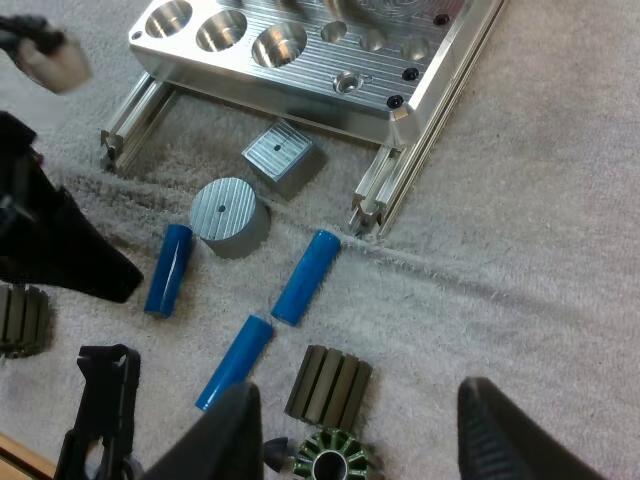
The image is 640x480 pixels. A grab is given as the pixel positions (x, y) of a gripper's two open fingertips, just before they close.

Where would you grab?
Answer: [[188, 265], [293, 211]]

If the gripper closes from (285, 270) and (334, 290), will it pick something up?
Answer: Yes

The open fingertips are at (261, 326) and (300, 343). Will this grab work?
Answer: No

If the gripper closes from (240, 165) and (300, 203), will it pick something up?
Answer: Yes

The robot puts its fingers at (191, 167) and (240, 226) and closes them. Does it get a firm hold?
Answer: No

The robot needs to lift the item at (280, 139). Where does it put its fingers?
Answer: [[245, 164], [321, 182]]

